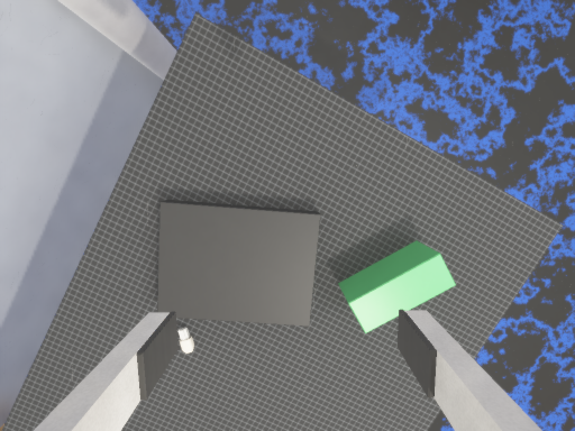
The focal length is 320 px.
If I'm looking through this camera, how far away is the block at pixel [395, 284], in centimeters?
40.5 cm
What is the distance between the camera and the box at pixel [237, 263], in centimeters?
43.6 cm
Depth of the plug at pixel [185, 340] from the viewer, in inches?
18.4 in
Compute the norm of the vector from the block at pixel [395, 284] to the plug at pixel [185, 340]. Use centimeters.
30.5 cm
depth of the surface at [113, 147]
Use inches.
41.2 in
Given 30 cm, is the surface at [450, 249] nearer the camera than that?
No
